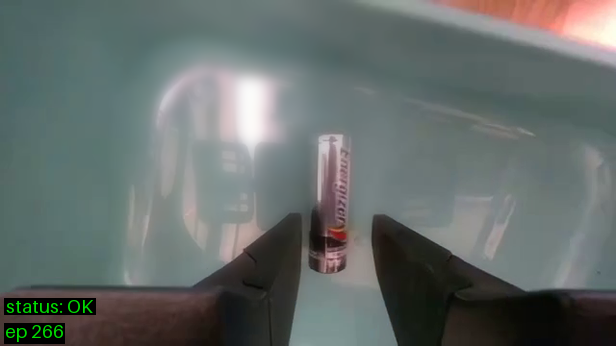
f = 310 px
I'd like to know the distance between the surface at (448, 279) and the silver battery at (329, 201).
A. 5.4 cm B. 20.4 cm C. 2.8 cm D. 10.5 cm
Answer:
A
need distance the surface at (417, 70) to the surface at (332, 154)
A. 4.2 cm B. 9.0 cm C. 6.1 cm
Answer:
A
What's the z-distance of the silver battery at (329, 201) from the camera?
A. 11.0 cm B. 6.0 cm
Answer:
A
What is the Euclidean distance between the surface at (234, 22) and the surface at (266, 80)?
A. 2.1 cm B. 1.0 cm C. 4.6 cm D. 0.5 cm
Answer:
A
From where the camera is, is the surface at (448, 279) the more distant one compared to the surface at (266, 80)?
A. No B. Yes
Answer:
A
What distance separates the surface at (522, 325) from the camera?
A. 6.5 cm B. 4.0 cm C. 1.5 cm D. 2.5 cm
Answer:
B
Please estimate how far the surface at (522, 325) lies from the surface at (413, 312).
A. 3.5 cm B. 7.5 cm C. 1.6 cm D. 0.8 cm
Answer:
A
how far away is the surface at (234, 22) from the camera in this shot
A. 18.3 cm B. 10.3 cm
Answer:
B
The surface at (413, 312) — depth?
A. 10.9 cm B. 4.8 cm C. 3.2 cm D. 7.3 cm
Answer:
D
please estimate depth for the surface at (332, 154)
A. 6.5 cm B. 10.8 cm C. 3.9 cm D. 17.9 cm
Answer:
B
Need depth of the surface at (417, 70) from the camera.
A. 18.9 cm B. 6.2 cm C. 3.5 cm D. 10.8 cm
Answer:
D
